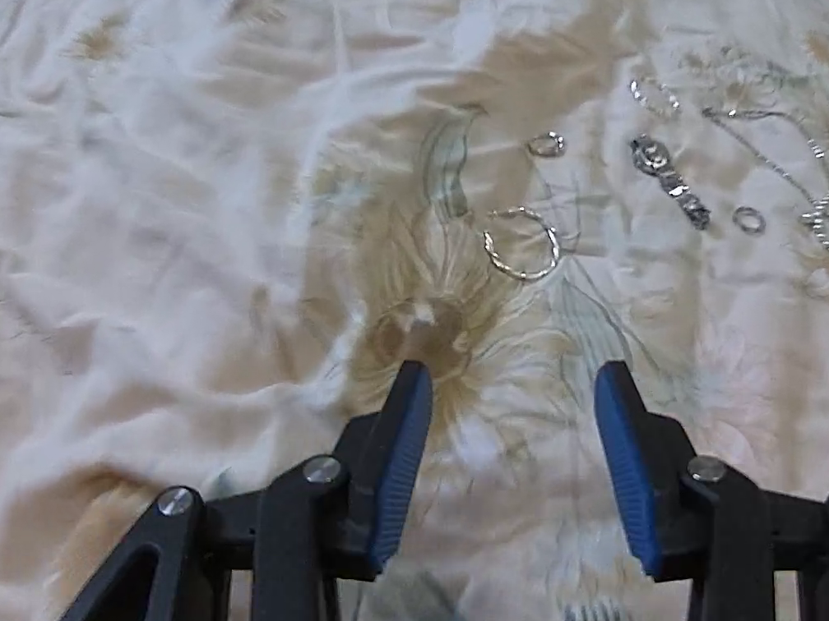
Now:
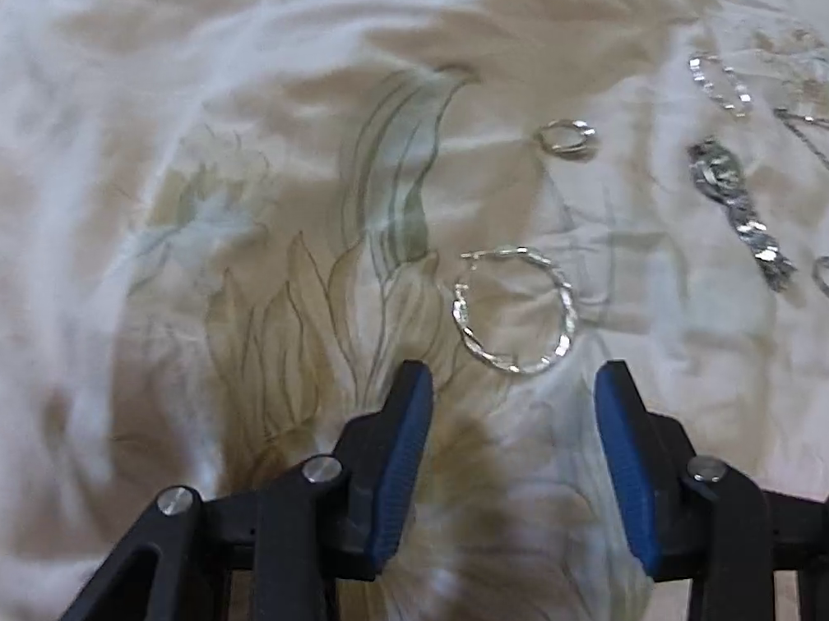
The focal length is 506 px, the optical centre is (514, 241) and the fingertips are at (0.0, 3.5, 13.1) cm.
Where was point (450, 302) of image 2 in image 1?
[482, 238]
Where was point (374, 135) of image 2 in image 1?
[429, 148]
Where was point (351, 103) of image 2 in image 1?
[414, 130]
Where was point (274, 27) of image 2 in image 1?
[357, 87]
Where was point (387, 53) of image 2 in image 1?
[431, 101]
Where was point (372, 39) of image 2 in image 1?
[420, 92]
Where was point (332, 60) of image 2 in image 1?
[399, 106]
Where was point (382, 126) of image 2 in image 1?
[432, 143]
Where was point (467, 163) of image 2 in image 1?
[485, 161]
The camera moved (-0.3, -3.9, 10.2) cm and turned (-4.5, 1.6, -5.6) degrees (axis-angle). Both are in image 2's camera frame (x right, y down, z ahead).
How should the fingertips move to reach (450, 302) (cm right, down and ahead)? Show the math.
Same point in image 1: (482, 238)
Lens distortion: small
With the camera's turn undone = (482, 238) rotated by (4.5, -1.6, 5.6) degrees = (470, 194)
Parallax in y = 194 - 302 = -108 px
Pixels from centre = 194 - 241 = -47 px
Depth = (focal length · move down - pixels from centre · move ahead) / parallax = (506 · (-3.9) - (-47) · 10.2) / (-108) = (-1973.4 - (-479.4)) / (-108) = -1494 / (-108) = 13.8 cm
Right of the camera = (x - centre x) · depth / focal length = (450 - 514) · 13.8 / 506 = -1.7 cm
Down from the camera = (y - centre y) · depth / focal length = (302 - 241) · 13.8 / 506 = 1.7 cm
Offset = (right, down, depth) - fingertips = (-1.7, 1.7, 13.8) - (0.0, 3.5, 13.1) = (-1.7, -1.8, 0.7) cm
Would the fingertips close on that exact spot? maybe
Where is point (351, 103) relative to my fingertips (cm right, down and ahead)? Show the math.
Same point in image 1: (414, 130)
Lens distortion: too large to triangulate
Estimated depth ≈ 13.6 cm
Right of the camera ≈ -4.7 cm
Down from the camera ≈ -4.0 cm
Offset = (right, down, depth) - fingertips = (-4.7, -4.0, 13.6) - (0.0, 3.5, 13.1) = (-4.7, -7.5, 0.5) cm
Would the fingertips close on that exact spot? no
